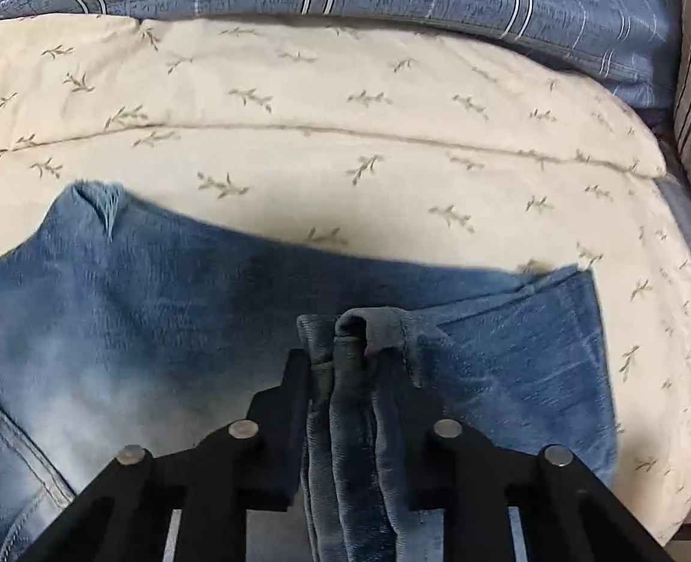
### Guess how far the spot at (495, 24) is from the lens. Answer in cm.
21.8 cm

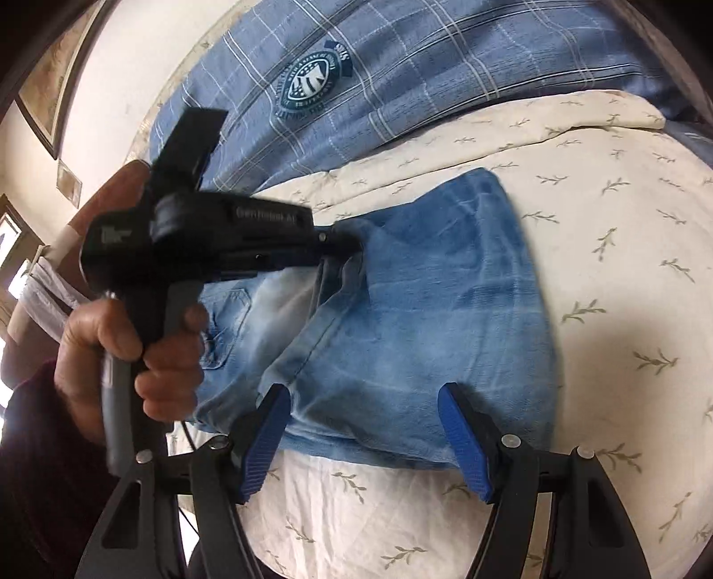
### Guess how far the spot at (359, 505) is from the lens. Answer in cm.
12.3 cm

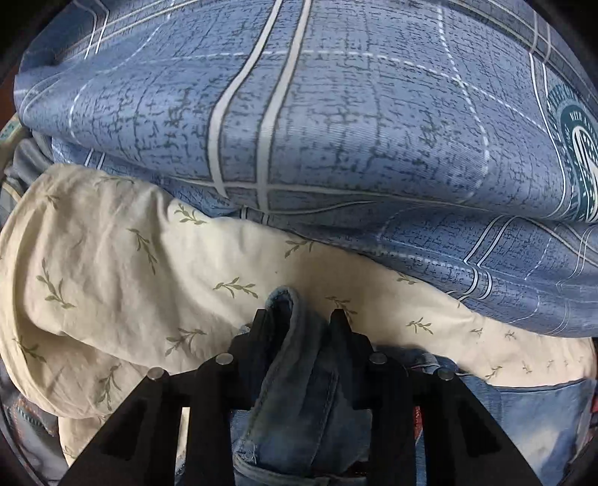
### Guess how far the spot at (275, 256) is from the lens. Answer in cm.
10.7 cm

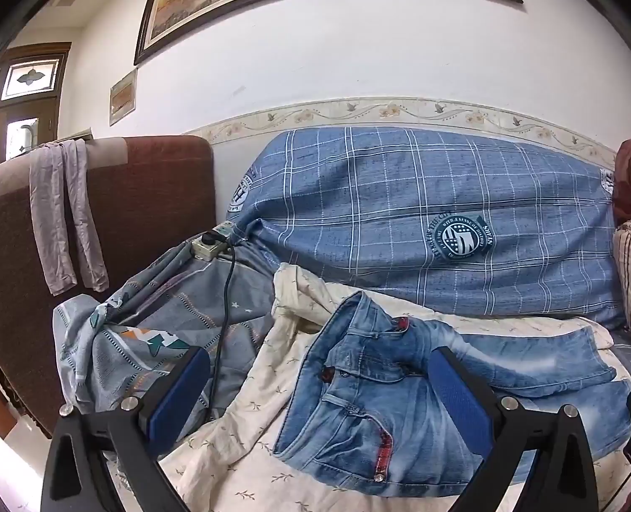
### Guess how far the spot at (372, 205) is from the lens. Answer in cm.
57.6 cm

